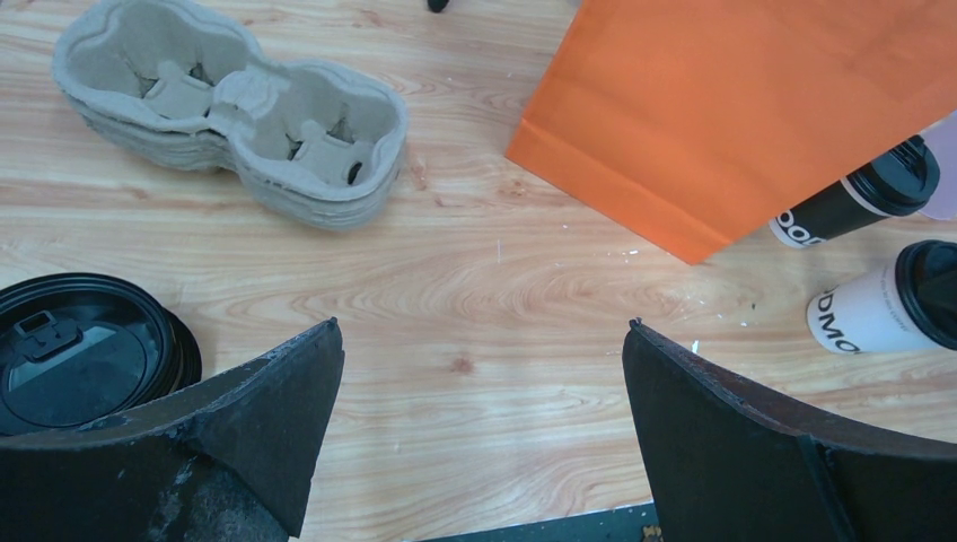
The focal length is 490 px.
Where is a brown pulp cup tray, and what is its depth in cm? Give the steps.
Pixel: (167, 78)
Edges: (201, 170), (256, 41)
Span in pixels = √((256 − 201)² + (170 − 41)²) = 140 px
Actual span ≈ 9.7 cm
Distance from the camera = focal length × actual span ÷ span in pixels = 490 × 9.7 ÷ 140 = 34.0 cm
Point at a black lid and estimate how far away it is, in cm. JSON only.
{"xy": [97, 349], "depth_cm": 25.7}
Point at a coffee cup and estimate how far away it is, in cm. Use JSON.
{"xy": [888, 311], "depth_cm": 39.8}
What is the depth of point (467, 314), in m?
0.391
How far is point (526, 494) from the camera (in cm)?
35.2
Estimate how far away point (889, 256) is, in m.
0.549
